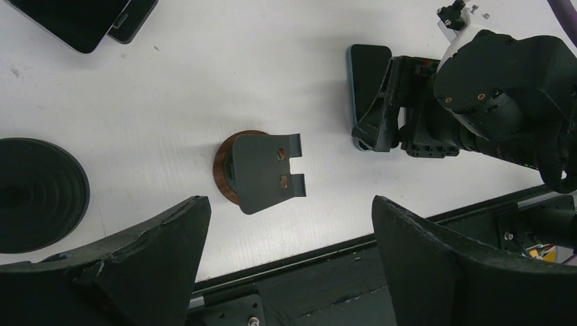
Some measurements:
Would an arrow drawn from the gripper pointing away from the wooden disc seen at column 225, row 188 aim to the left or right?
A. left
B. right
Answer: B
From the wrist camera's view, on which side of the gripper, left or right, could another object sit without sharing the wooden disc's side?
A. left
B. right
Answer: B
